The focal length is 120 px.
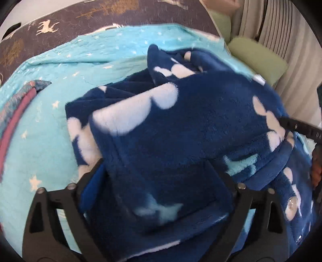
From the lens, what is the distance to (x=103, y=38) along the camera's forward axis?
43.0 cm

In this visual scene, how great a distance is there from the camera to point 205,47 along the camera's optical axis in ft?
1.931

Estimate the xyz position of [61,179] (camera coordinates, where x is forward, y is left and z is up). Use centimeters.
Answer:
(9.3, 9.8, -5.5)

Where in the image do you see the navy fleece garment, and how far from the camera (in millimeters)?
(181, 125), 104 millimeters

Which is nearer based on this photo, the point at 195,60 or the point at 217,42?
the point at 195,60

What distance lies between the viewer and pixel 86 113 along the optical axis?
0.117m

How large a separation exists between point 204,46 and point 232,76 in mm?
657

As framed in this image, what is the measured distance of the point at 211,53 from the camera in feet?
0.718

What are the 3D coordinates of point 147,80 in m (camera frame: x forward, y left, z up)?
(0.161, 0.011, 0.065)

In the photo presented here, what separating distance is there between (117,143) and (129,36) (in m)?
0.583

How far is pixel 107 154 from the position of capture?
0.094 metres

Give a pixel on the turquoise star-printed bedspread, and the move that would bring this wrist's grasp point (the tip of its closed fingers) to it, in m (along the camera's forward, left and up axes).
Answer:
(50, 141), offset (-0.009, 0.142, 0.016)

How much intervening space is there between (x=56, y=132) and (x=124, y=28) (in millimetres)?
613

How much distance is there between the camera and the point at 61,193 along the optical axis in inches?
2.13

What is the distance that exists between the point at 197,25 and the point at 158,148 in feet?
3.052

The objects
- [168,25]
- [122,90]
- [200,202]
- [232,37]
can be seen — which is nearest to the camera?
[200,202]

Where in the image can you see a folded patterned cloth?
[16, 113]

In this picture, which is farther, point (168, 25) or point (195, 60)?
point (168, 25)

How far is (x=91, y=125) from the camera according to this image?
10.1 centimetres

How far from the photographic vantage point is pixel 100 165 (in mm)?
90
